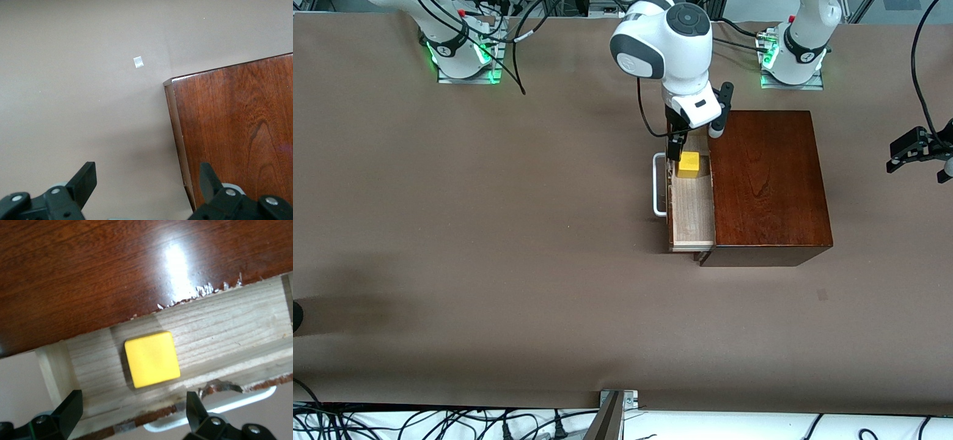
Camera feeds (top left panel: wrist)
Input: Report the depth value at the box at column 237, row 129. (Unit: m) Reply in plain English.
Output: Maybe 0.336 m.
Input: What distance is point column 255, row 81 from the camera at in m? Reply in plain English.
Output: That's 0.326 m.
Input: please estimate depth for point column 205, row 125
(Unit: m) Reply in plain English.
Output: 0.334 m, roughly.
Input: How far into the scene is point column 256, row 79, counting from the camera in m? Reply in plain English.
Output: Approximately 0.326 m.
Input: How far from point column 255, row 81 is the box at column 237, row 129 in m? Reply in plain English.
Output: About 0.094 m.
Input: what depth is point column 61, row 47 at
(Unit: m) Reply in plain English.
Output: Its depth is about 0.516 m.
